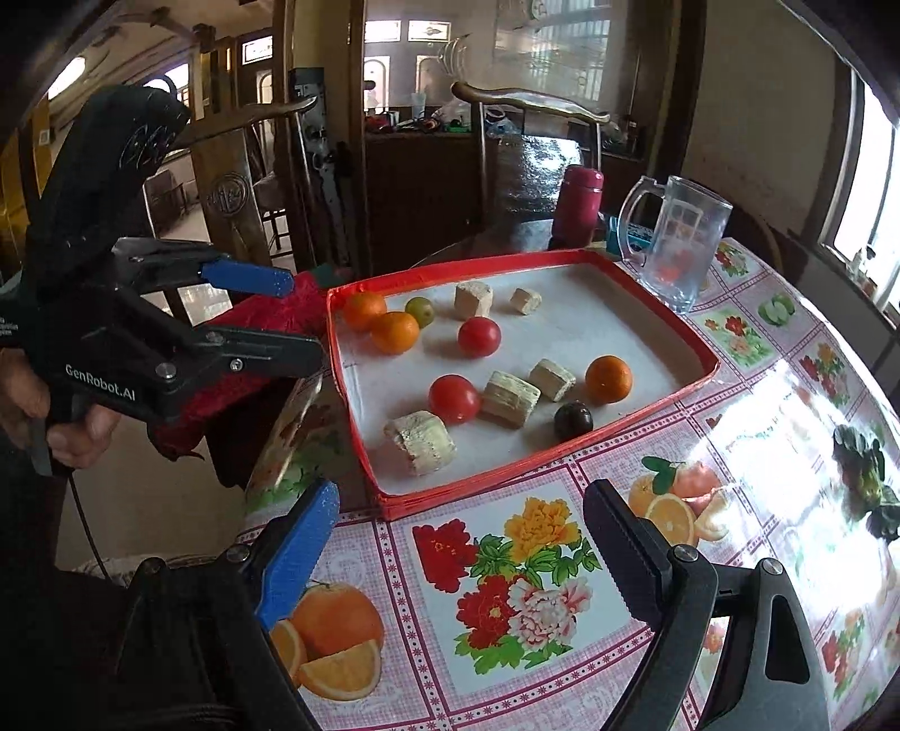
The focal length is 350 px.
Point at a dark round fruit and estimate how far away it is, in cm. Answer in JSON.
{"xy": [573, 420], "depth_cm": 20.8}
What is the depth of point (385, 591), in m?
0.152
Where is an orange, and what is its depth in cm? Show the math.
Pixel: (395, 331)
Opposite edges: (373, 341), (417, 323)
Span in pixels = sqrt((417 - 373)^2 + (341 - 323)^2) = 48 px
Real span: about 3.5 cm
Depth = focal length * real span / span in pixels = 350 * 3.5 / 48 = 25.5 cm
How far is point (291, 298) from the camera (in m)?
0.630
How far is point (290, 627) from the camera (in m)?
0.131
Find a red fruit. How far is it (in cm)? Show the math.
Pixel: (479, 333)
Opposite edges: (458, 336), (500, 336)
Span in pixels = 500 - 458 = 42 px
Real span: about 3.2 cm
Depth = focal length * real span / span in pixels = 350 * 3.2 / 42 = 26.7 cm
